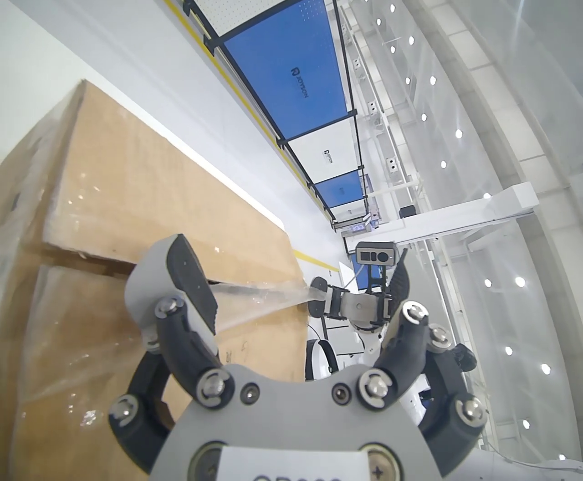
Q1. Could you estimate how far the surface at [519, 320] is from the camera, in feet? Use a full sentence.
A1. The distance between the lens and the surface at [519, 320] is 14.3 ft.

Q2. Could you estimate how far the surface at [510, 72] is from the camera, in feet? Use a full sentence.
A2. The distance between the lens and the surface at [510, 72] is 11.7 ft.

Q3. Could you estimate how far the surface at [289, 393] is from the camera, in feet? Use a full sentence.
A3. The distance between the lens and the surface at [289, 393] is 0.2 ft.

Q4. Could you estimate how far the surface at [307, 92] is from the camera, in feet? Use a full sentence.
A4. The distance between the lens and the surface at [307, 92] is 7.4 ft.

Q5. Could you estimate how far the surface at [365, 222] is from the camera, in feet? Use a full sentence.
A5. The distance between the lens and the surface at [365, 222] is 17.9 ft.

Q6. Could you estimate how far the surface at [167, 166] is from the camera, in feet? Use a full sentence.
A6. The distance between the lens and the surface at [167, 166] is 0.5 ft.

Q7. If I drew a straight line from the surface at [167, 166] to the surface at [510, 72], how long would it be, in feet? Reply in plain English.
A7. Straight-line distance, the surface at [167, 166] to the surface at [510, 72]: 20.2 ft.

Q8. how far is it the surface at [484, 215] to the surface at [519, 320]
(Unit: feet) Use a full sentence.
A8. In the real scene, the surface at [484, 215] and the surface at [519, 320] are separated by 8.2 ft, point to point.

